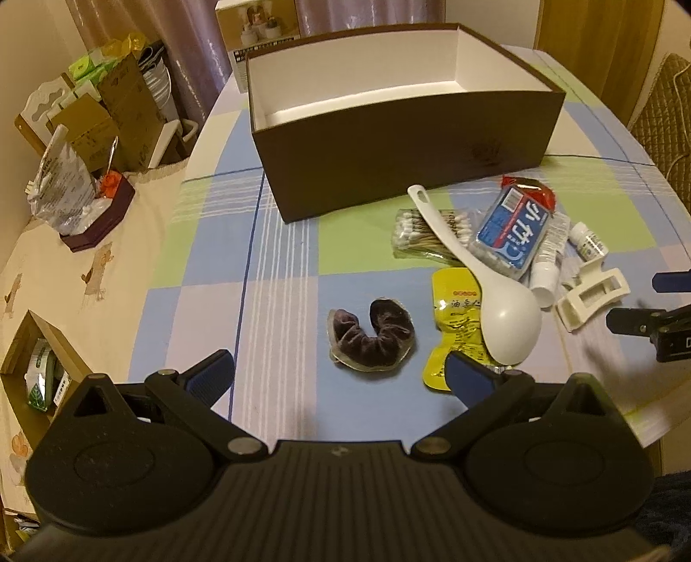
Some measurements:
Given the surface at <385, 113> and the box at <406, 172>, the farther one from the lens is the box at <406, 172>.
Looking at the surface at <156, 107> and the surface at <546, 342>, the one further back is the surface at <156, 107>.
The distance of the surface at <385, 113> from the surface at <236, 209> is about 20.4 cm.
